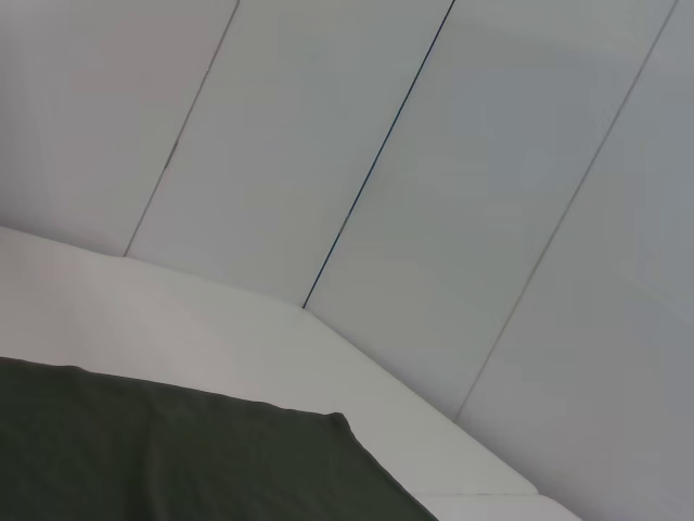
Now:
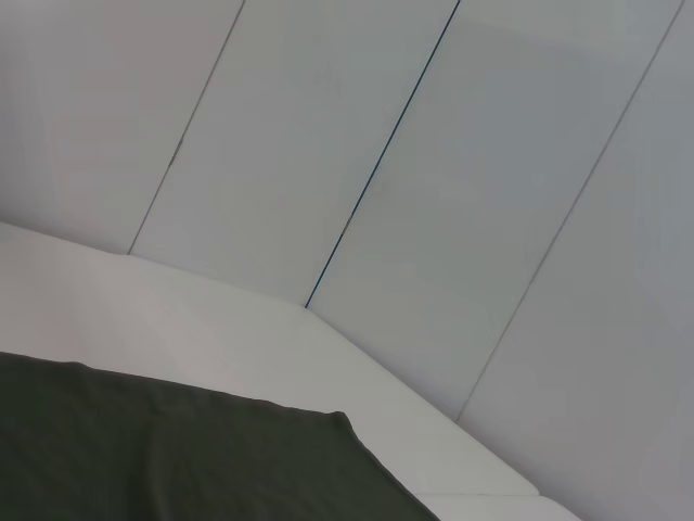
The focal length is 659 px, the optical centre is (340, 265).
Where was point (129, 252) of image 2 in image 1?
[125, 254]
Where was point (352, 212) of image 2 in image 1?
[349, 212]
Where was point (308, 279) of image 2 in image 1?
[305, 279]
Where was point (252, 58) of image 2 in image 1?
[247, 58]
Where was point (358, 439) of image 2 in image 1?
[356, 440]
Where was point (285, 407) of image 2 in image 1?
[284, 409]
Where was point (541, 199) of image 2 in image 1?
[538, 197]
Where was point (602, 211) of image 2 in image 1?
[598, 209]
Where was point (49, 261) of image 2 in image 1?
[45, 263]
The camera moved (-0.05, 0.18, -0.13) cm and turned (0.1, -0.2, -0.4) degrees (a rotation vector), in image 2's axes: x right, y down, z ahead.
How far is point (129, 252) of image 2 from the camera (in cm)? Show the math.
Match in image 1: (125, 254)
Lens distortion: small
Corrected for the turn = (125, 254) rotated by (-0.1, 0.2, 0.4) degrees = (128, 254)
Disparity in y = 254 − 252 = 2 px, too small to triangulate
Estimated depth ≈ 101.8 cm
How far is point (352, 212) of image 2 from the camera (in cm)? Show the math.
Match in image 1: (349, 212)
Lens distortion: small
Corrected for the turn = (349, 212) rotated by (-0.1, 0.2, 0.4) degrees = (352, 213)
Disparity in y = 213 − 212 = 1 px, too small to triangulate
Estimated depth ≈ 128.1 cm
